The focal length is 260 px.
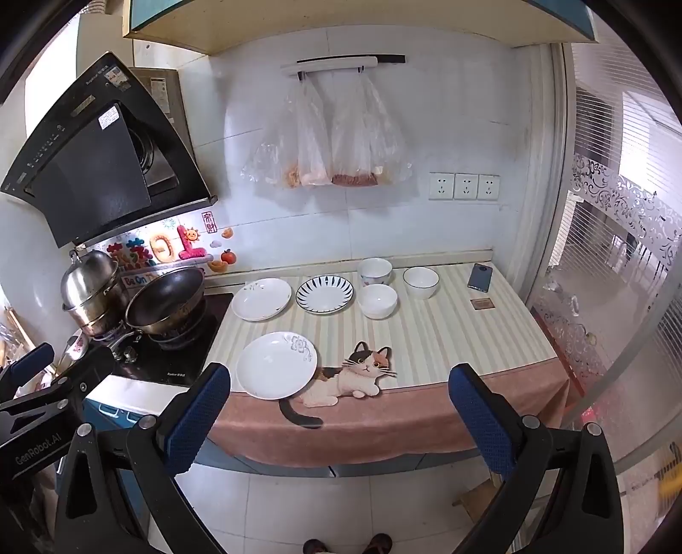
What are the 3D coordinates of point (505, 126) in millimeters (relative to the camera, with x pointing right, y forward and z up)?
(501, 561, 487)

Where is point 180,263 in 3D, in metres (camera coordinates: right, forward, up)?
(-0.601, 0.865, 0.094)

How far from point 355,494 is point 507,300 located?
97.4 cm

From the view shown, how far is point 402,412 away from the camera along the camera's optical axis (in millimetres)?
481

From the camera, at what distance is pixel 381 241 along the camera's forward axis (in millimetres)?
832

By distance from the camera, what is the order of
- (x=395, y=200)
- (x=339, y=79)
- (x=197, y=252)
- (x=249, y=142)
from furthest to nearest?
(x=197, y=252) → (x=395, y=200) → (x=249, y=142) → (x=339, y=79)

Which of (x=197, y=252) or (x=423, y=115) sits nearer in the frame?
(x=423, y=115)

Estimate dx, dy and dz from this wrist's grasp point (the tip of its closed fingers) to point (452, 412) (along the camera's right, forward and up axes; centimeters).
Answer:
(23.2, 33.1, -22.0)

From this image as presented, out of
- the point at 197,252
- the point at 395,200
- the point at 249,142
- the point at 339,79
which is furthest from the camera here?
the point at 197,252

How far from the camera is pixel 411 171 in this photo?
0.646 m

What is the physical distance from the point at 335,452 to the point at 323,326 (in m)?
0.335

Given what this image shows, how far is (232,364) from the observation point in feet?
2.046

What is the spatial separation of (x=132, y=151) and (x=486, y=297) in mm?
1040

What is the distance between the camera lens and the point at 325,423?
1.574ft

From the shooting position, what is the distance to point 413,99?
0.546m

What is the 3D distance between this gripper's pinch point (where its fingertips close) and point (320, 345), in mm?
535

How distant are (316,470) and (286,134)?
1090 mm

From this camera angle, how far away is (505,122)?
0.553 metres

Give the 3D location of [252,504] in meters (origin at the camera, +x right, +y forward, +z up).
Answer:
(-0.391, 0.834, -0.978)

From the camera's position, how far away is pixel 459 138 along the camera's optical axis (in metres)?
0.607

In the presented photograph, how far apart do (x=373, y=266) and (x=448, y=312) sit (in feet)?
0.905

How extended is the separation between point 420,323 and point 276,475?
2.974 feet

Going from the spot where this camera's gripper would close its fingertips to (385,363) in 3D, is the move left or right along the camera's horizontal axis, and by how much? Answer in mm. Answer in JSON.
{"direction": "right", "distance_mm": 107}

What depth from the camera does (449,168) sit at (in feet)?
2.193

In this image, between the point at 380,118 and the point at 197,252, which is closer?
the point at 380,118

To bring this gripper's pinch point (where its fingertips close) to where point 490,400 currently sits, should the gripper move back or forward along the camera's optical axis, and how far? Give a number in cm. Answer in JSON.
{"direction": "back", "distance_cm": 5.2}

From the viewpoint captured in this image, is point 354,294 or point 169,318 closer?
point 169,318
